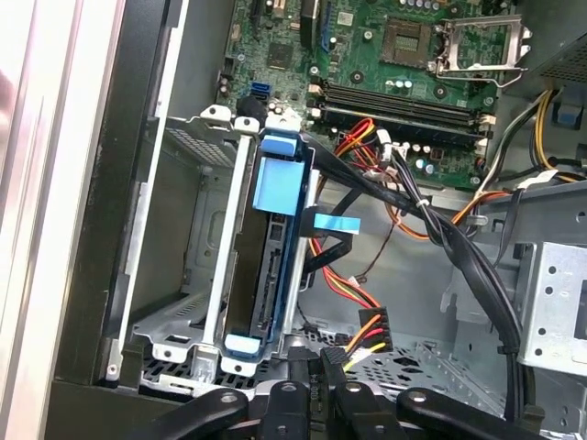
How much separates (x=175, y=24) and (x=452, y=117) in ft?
0.787

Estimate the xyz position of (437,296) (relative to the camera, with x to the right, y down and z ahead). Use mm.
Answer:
(135, 67, 335)

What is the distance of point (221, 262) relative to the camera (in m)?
0.185

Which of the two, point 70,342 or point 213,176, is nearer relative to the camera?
point 70,342

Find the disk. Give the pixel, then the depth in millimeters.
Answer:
[271,257], 185 millimeters

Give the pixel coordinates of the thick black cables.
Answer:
(464, 257)

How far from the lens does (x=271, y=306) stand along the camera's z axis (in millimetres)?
185

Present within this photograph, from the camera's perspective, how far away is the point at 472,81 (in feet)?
1.033

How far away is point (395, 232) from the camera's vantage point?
33.7 cm

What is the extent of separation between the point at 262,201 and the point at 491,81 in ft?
0.808

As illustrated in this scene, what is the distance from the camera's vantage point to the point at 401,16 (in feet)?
1.065

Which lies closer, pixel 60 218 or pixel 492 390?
pixel 492 390

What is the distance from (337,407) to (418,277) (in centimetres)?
24.9

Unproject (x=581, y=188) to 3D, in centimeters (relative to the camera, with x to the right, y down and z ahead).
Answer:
(15.7, -1.9, 19.5)

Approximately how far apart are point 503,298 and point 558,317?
0.038 m

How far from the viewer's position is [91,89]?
349 millimetres

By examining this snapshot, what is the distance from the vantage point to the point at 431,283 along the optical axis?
33.5 centimetres

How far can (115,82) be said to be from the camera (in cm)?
16.8
